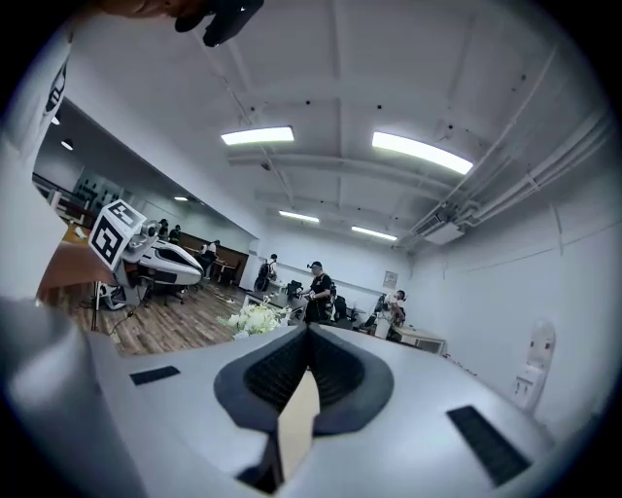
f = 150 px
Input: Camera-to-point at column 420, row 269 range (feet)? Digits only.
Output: 11.9
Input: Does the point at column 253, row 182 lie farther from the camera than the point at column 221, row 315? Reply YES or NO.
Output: YES
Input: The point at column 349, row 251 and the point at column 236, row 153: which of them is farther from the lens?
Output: point at column 349, row 251
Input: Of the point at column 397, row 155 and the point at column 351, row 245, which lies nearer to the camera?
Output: point at column 397, row 155
